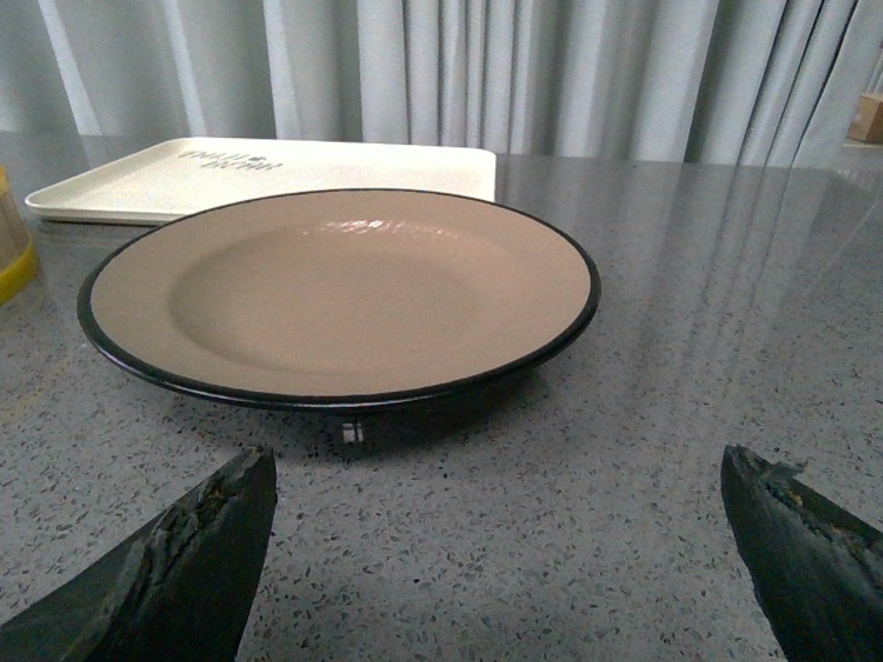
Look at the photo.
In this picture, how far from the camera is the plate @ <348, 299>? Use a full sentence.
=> From where the picture was taken, the plate @ <348, 299> is about 11.1 inches away.
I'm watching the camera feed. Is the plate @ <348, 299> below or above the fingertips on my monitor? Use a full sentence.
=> The plate @ <348, 299> appears above the fingertips in the photo.
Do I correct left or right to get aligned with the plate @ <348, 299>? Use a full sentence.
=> To bring the tool in line with the plate @ <348, 299>, nudge it left.
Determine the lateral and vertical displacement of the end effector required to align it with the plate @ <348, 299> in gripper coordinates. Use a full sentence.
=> The alignment correction needed for the plate @ <348, 299> in gripper coordinates is 2.2 inches to the left and 2.1 inches down.
